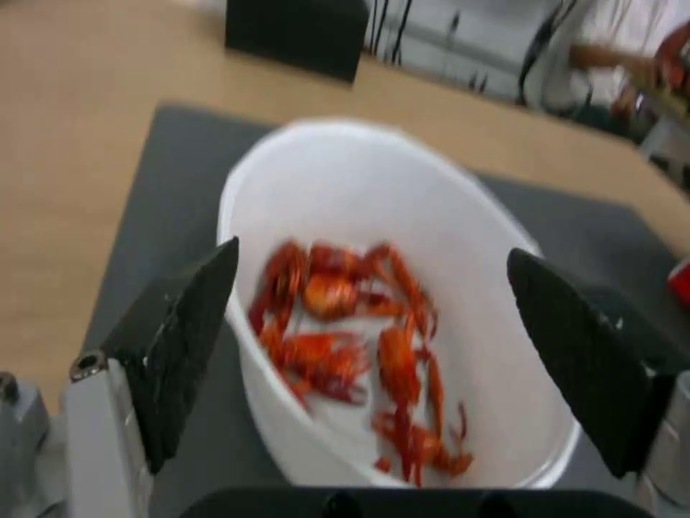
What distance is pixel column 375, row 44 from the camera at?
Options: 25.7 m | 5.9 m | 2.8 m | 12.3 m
2.8 m

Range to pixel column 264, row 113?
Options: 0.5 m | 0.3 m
0.5 m

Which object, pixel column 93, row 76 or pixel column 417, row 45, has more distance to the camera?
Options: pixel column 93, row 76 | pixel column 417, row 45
pixel column 417, row 45

